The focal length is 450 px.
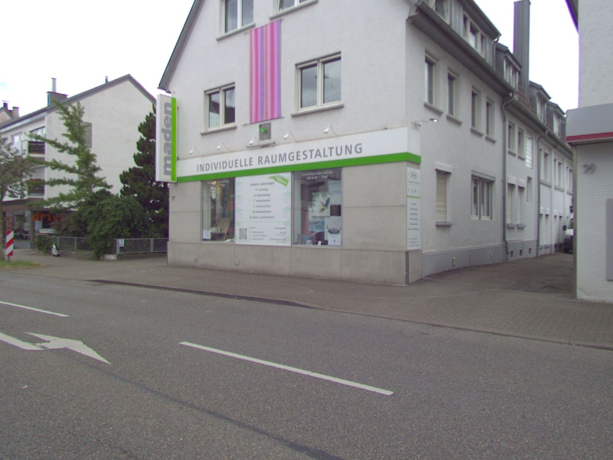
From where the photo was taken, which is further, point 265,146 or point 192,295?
point 265,146

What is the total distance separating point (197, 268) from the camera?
15822mm

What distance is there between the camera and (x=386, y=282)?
37.5 ft

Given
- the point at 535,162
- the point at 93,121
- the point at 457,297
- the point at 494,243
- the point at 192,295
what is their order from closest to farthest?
the point at 457,297
the point at 192,295
the point at 494,243
the point at 535,162
the point at 93,121

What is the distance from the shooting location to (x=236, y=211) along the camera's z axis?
1466 cm

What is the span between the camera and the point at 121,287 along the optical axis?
12015 mm

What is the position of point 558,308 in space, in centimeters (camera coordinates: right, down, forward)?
(448, 135, 827)

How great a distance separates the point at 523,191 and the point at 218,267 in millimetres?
14657

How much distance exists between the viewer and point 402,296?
32.0 feet

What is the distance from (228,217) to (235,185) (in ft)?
3.91

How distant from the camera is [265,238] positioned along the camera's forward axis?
1389 centimetres

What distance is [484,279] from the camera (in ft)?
38.2

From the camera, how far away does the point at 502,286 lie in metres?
10.7

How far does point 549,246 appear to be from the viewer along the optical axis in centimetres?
2610

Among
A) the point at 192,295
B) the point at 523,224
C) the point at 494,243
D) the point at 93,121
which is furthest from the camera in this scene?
the point at 93,121

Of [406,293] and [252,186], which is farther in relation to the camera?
[252,186]

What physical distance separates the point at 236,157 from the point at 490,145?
9.44 meters

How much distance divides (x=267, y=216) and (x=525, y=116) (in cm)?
1306

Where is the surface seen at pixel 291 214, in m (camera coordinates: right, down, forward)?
(-0.45, -0.44, 13.29)

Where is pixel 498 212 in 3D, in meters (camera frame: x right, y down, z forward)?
(7.39, -0.66, 17.72)

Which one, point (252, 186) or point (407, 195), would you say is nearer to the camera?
point (407, 195)

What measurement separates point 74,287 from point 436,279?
9.54 metres

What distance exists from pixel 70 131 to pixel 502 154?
2282cm
